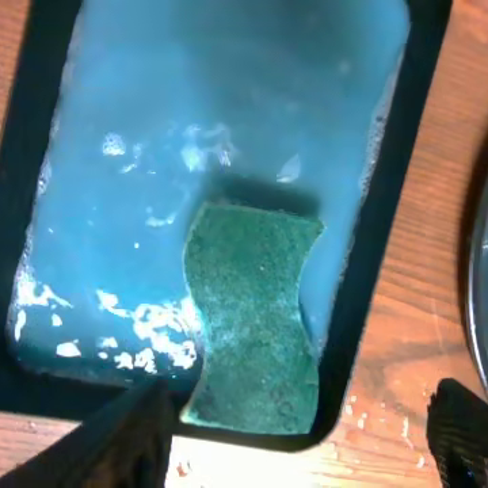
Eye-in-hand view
Compared with the jaws, the green sponge at pixel (254, 312) is off to the left.
To be level with the green sponge at pixel (254, 312), the gripper must still advance 5 inches.
